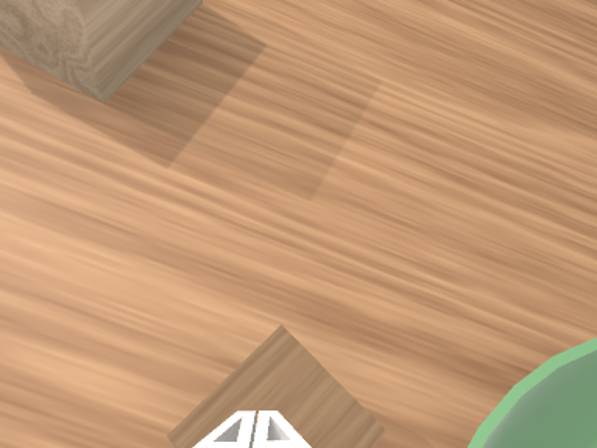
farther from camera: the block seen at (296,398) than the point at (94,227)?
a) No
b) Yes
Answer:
a) No
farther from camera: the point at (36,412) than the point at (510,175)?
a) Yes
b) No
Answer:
b) No
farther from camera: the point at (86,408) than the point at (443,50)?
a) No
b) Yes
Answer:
a) No
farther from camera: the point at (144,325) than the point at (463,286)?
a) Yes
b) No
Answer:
b) No
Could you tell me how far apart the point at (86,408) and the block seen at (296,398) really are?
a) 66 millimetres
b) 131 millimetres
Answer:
a) 66 millimetres
